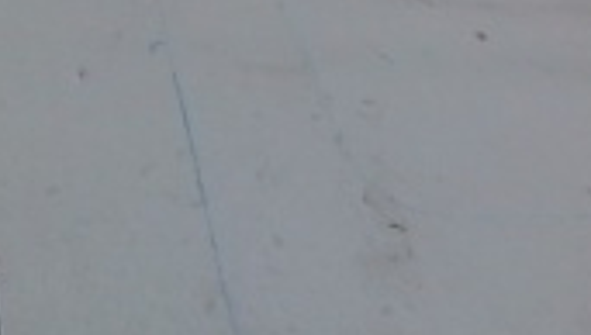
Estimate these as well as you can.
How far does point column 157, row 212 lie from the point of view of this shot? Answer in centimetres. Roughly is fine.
23 centimetres
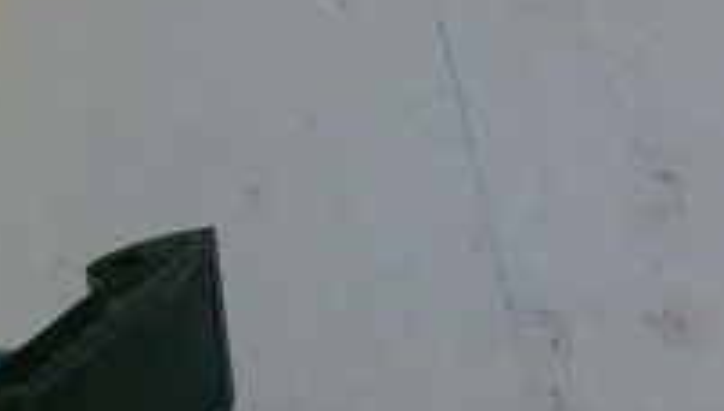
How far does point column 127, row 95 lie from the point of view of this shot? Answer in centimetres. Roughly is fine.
23 centimetres
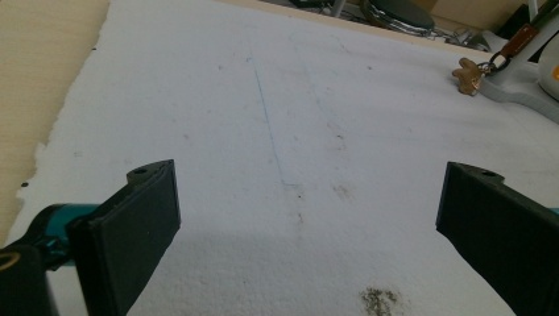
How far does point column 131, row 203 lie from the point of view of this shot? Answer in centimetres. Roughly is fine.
6 centimetres
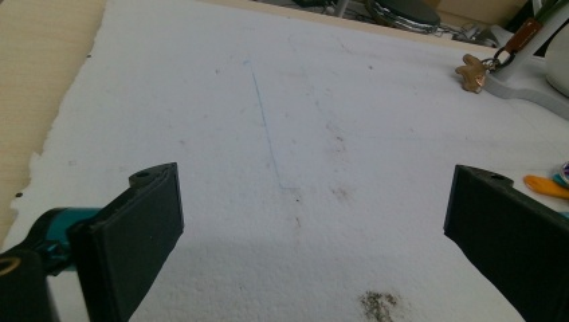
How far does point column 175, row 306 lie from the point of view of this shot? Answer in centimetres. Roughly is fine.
14 centimetres
